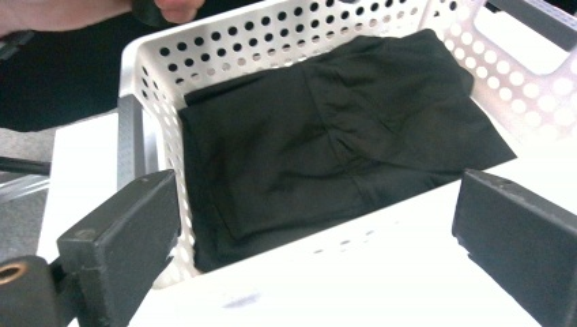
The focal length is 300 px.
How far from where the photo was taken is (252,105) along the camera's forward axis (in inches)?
10.60

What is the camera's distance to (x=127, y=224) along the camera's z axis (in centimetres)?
6.6

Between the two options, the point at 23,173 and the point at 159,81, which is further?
the point at 23,173

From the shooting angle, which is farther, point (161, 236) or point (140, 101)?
point (140, 101)

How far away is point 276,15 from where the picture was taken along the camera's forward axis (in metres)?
0.255

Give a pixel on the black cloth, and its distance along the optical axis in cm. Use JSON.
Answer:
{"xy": [334, 130], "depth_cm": 24.3}

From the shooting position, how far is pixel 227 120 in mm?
264

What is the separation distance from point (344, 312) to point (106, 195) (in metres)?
0.220

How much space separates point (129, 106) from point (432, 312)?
23.2 centimetres

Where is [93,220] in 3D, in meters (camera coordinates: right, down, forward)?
(-0.043, 0.013, 0.065)

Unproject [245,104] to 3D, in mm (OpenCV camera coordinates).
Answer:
(-39, -54, 269)

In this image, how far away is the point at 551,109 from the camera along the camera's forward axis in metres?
0.208

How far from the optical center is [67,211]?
253 millimetres

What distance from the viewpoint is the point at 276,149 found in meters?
0.247

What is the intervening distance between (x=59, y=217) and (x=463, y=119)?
343mm

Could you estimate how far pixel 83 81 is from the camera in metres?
0.882

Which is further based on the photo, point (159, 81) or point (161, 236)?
point (159, 81)

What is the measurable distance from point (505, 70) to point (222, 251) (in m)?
0.259
